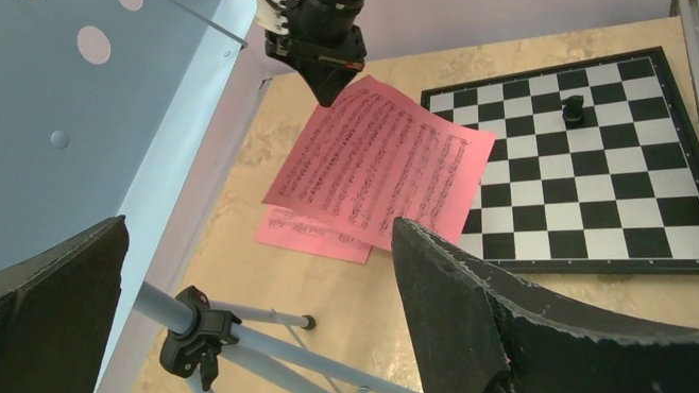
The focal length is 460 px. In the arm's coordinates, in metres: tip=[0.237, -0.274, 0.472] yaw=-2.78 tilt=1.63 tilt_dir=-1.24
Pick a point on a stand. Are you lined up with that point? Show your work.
Stand: at (208, 334)
Spot straight below the gripper: below the picture
Error right in the picture ≈ -0.128 m
Error up in the picture ≈ 0.048 m
Picture right, in the arm's axes = (cos(yaw), sin(yaw)) = (cos(-2.78), sin(-2.78)) = (-0.935, -0.354)
Picture up, in the arm's axes = (-sin(yaw), cos(yaw)) = (0.354, -0.935)
Move = error right × picture right + error up × picture up = -0.128 × (-0.935, -0.354) + 0.048 × (0.354, -0.935) = (0.137, 0.000) m
Target = tip + move = (0.237, -0.274) + (0.137, 0.000) = (0.374, -0.274) m
Distance to move = √(0.137² + 0.000²) = 0.137 m
Lined up (within 0.02 m)? 0.137 ≥ 0.02, so no
